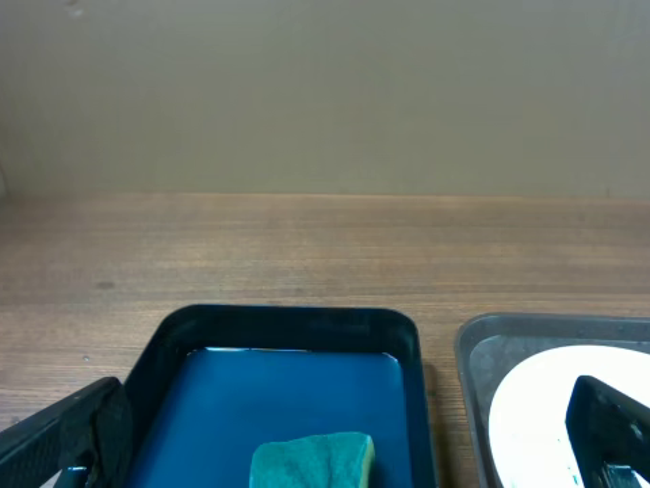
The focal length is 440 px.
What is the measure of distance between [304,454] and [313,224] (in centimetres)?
34.5

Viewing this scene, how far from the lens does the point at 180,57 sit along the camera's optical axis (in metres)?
0.556

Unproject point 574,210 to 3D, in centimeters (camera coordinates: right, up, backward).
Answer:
(32.7, 4.3, -55.3)

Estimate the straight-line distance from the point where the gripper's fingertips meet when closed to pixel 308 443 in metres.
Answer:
0.165

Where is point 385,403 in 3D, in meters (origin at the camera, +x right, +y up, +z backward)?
(0.042, -0.110, -0.301)

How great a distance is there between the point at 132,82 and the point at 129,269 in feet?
0.849

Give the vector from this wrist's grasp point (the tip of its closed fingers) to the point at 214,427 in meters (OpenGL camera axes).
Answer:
(-0.077, -0.087, -0.197)

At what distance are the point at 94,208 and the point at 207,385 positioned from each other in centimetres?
40.3

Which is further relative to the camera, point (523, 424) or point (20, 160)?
point (20, 160)

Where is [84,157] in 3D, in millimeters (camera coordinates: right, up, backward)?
(-340, 122, -642)

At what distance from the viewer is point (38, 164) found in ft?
2.147

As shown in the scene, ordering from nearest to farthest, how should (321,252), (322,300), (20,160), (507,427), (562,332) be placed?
(507,427) < (562,332) < (322,300) < (321,252) < (20,160)

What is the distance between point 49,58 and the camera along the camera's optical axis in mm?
576

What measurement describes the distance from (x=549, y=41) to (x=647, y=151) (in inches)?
8.20

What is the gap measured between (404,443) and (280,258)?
256mm

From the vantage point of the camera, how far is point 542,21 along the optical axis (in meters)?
0.492

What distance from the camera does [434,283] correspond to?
0.428 metres

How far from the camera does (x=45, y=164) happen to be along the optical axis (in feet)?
2.144

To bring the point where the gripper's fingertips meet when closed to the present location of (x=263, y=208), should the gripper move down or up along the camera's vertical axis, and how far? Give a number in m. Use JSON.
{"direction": "up", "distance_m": 0.082}

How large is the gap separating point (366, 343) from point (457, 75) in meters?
0.368

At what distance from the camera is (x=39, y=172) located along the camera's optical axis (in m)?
0.661

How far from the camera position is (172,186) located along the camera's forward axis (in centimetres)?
65.0

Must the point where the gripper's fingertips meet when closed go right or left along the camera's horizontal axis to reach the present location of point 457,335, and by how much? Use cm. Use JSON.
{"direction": "right", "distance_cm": 10.0}

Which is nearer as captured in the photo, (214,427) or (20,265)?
(214,427)

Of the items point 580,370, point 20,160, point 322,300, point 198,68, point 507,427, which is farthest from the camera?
point 20,160

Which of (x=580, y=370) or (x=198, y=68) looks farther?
(x=198, y=68)

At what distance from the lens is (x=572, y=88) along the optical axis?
525mm
